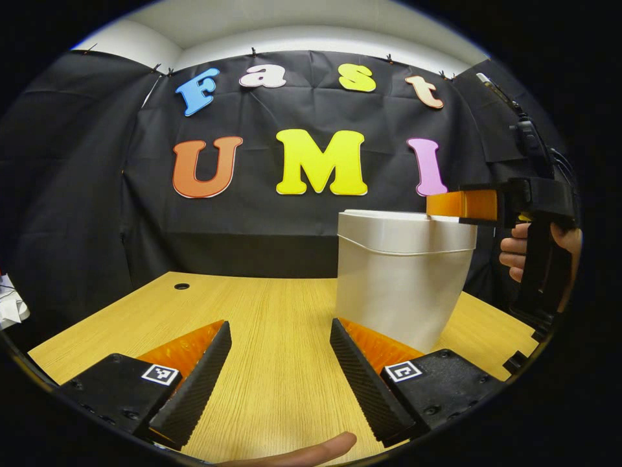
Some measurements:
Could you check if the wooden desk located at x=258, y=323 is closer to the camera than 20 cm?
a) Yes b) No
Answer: b) No
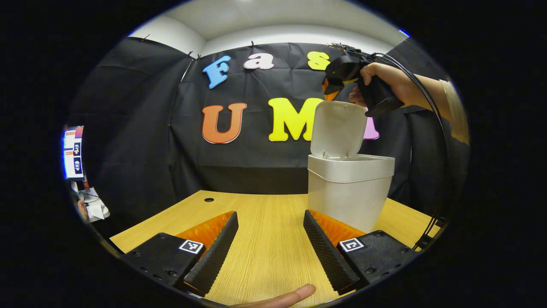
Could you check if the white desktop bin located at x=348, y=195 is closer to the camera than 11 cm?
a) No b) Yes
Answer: a) No
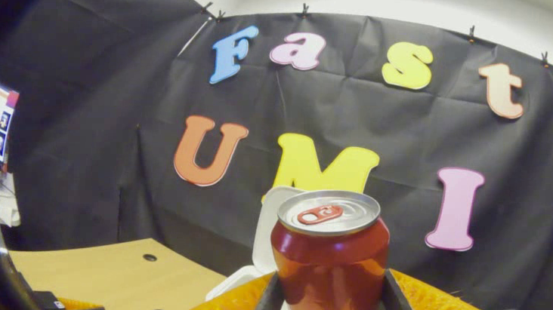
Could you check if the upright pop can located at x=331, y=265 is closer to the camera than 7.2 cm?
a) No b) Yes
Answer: a) No
